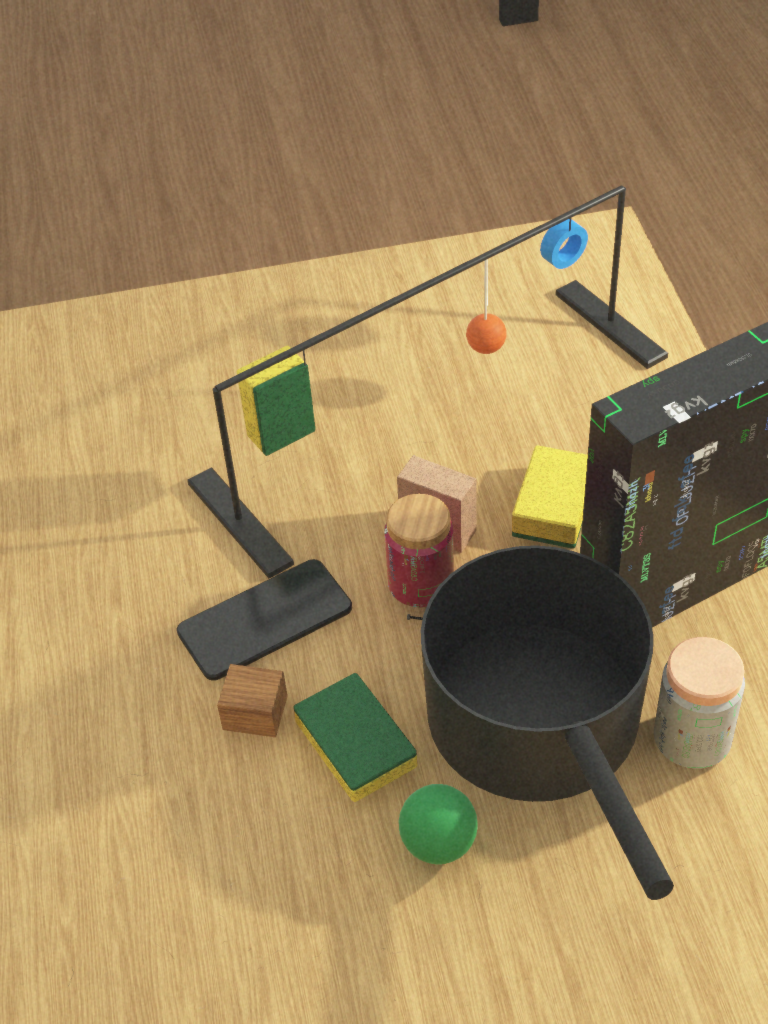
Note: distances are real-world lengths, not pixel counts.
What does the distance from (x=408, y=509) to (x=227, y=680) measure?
232mm

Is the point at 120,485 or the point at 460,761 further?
the point at 120,485

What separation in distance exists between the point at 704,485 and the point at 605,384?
1.207ft

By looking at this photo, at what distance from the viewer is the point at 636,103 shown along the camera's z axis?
143.57 inches

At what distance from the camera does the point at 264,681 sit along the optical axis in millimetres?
1384

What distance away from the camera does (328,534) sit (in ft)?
5.10

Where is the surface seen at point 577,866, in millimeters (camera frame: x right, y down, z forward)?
(164, 300, 1293)

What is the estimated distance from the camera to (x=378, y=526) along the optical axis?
5.110 ft

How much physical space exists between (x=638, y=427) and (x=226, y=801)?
0.49m

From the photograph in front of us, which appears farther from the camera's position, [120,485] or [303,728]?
[120,485]

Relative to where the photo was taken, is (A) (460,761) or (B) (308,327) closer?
(A) (460,761)

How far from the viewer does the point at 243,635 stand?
1462mm

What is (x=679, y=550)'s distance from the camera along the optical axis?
4.548 feet

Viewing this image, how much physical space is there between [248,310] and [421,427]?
284 mm

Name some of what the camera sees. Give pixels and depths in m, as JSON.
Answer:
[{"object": "ball", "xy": [438, 824], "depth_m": 1.255}, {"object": "pot", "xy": [542, 672], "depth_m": 1.423}]

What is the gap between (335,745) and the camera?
135.4 centimetres

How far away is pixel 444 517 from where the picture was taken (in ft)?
4.67

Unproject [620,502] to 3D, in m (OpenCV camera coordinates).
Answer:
(0.201, -0.008, 1.296)
